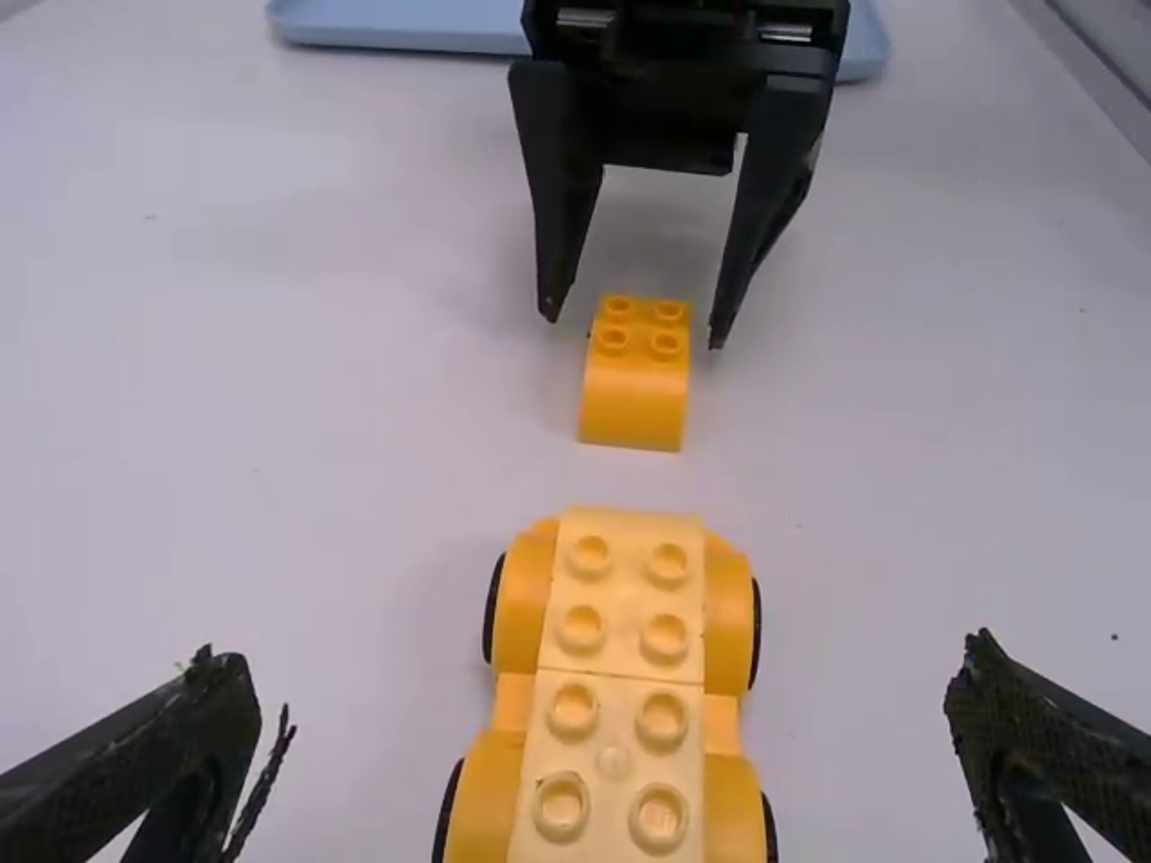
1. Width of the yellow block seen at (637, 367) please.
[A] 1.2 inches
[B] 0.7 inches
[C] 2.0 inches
[A]
